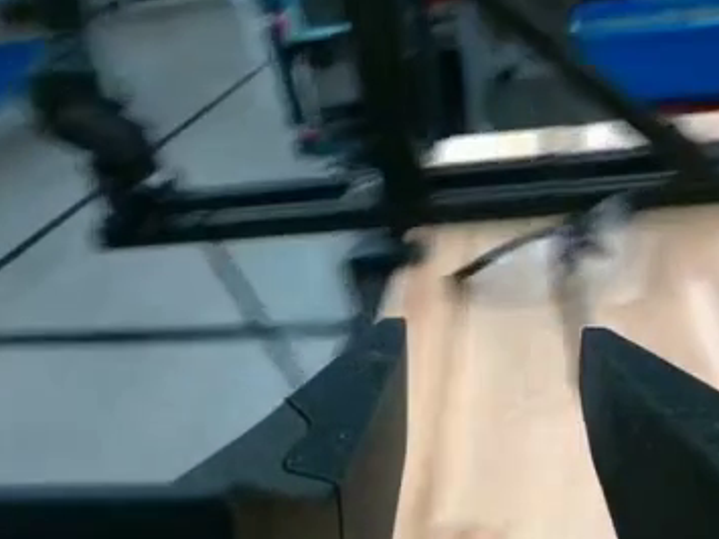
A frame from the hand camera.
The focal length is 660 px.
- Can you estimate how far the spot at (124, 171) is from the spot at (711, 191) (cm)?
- About 45 cm
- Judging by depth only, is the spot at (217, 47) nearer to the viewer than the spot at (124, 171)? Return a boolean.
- False
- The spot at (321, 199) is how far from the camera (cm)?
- About 57 cm
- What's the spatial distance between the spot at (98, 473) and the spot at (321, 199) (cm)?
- About 115 cm
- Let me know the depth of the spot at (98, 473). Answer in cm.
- About 147 cm
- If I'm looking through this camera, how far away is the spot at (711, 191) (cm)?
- About 44 cm
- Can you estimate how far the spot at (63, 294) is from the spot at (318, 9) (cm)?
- About 124 cm
